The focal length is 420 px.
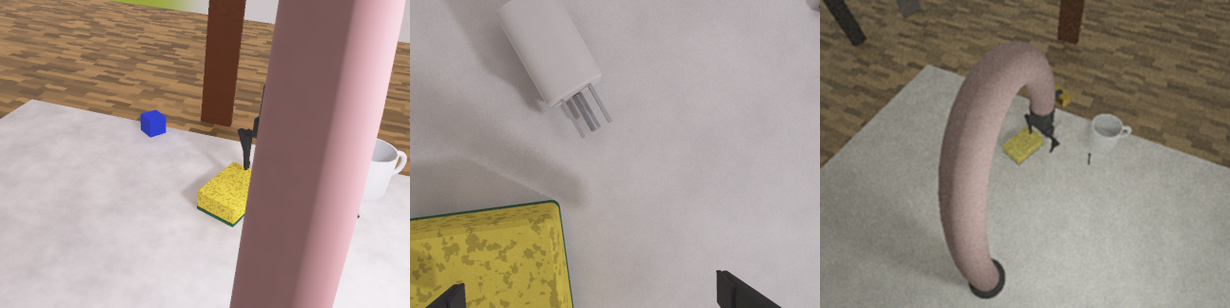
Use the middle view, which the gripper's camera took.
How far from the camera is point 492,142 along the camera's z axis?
192 millimetres

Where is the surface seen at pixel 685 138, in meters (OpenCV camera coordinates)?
(0.033, -0.007, 0.197)

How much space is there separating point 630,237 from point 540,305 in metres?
0.057

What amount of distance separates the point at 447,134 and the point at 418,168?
0.021 metres

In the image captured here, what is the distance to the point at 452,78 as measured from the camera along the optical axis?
18.9cm

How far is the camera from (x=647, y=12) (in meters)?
0.192

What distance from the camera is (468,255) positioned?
6.11 inches

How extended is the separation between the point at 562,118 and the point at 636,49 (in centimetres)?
4.6

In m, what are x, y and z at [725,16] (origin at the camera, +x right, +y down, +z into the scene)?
(0.050, -0.063, 0.195)

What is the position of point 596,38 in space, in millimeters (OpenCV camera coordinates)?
(-8, -53, 192)

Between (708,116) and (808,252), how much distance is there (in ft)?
0.264

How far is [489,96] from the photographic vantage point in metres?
0.190

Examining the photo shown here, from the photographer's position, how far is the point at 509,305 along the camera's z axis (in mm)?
157

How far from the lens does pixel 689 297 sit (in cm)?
20.3

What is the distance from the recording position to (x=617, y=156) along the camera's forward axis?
19.6 cm

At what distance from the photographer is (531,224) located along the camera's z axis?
156mm
